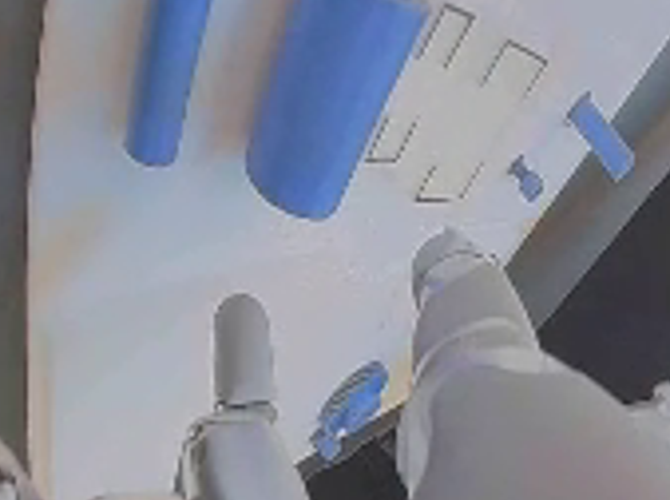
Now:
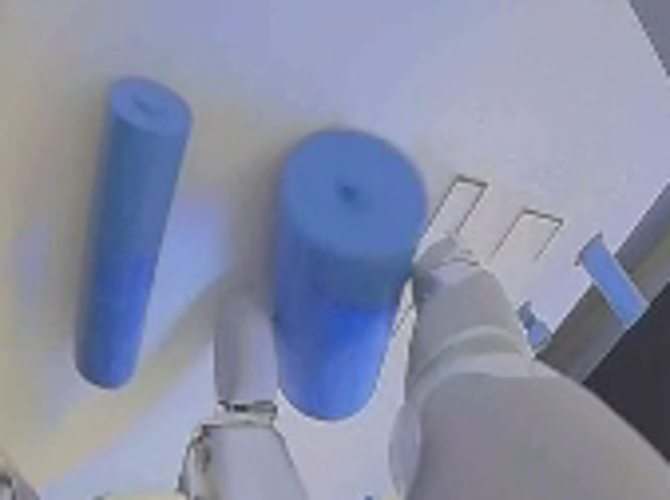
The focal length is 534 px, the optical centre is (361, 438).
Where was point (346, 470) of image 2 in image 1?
[354, 316]
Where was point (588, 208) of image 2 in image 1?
[575, 62]
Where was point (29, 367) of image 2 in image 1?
[84, 158]
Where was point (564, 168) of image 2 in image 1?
[549, 19]
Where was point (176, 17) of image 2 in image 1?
out of view
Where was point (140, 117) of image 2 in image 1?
out of view
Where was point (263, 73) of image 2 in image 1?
out of view
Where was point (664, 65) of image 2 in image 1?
out of view
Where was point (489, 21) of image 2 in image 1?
out of view
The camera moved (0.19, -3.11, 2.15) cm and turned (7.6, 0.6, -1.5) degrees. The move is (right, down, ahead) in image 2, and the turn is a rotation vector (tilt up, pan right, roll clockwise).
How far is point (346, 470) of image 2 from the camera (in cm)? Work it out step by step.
In image 1: (354, 316)
Lens distortion: too large to triangulate
Depth by eye: about 30.1 cm
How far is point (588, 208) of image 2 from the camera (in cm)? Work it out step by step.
In image 1: (575, 62)
Lens distortion: too large to triangulate
Depth by eye: about 24.7 cm
